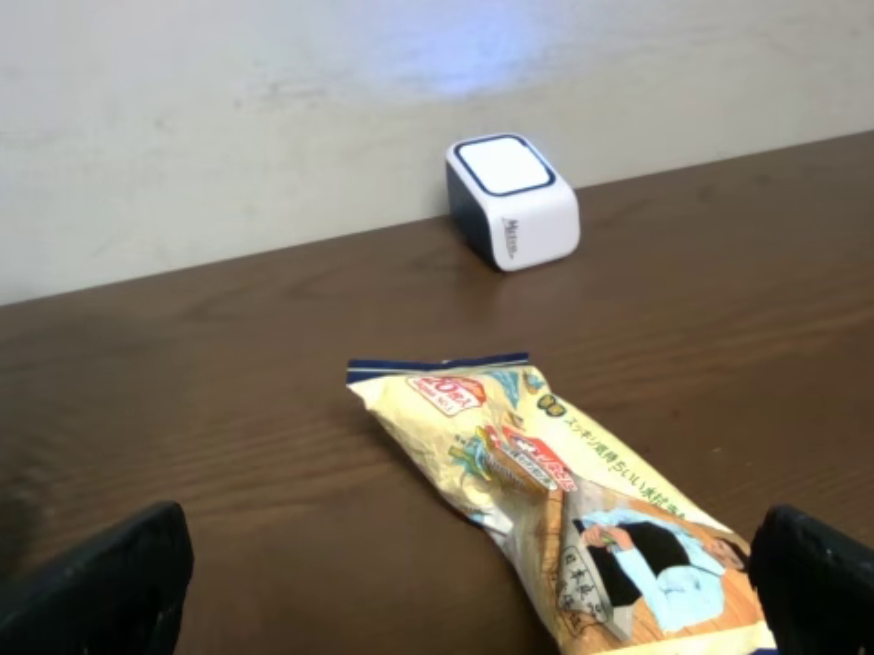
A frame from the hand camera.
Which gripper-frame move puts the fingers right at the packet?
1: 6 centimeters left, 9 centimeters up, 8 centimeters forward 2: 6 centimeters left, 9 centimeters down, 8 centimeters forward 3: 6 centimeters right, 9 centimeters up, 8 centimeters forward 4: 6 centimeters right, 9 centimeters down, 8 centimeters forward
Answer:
4
